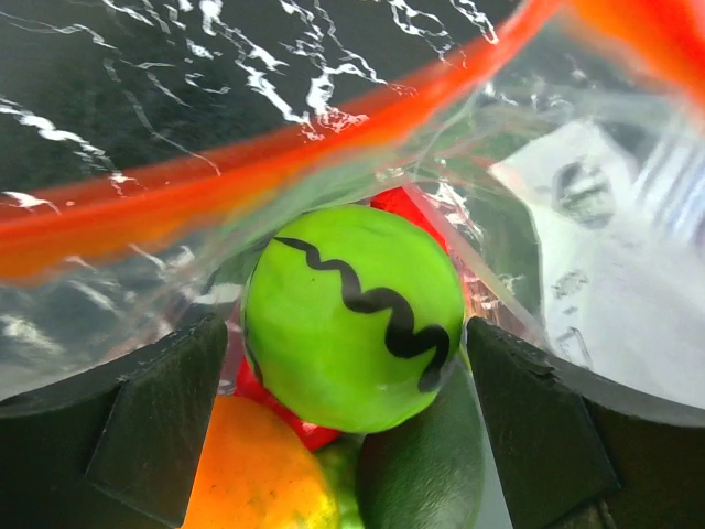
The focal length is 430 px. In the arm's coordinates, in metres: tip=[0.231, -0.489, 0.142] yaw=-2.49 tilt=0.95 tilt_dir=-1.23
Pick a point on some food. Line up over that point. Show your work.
Food: pixel (354, 298)
Where the gripper would land: (348, 324)
Offset right in the picture ~ -0.005 m
Offset up in the picture ~ 0.010 m
Picture right, in the arm's axes = (cos(yaw), sin(yaw)) = (cos(-2.49), sin(-2.49)) = (-0.795, -0.606)
Picture up, in the arm's axes = (-sin(yaw), cos(yaw)) = (0.606, -0.795)
Move = offset right * picture right + offset up * picture up = -0.005 * (-0.795, -0.606) + 0.010 * (0.606, -0.795) = (0.010, -0.005) m
New position = tip + move = (0.231, -0.489) + (0.010, -0.005) = (0.241, -0.494) m
Distance to move = sqrt(0.010**2 + (-0.005)**2) = 0.011 m
Lined up before the move (within 0.02 m)? 0.011 < 0.02, so yes
